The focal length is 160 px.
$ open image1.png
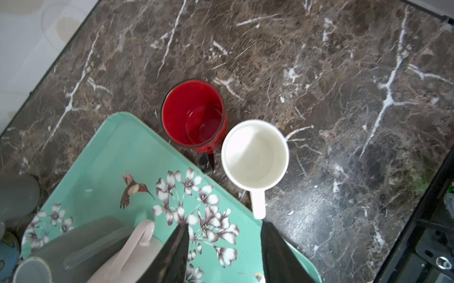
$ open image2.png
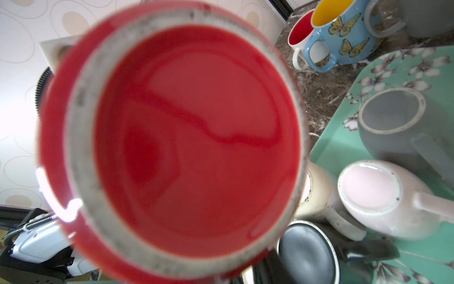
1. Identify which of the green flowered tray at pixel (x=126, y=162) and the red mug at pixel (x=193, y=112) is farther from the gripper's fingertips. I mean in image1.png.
The green flowered tray.
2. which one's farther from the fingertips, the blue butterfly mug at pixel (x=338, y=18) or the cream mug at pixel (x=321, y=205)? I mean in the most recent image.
The blue butterfly mug.
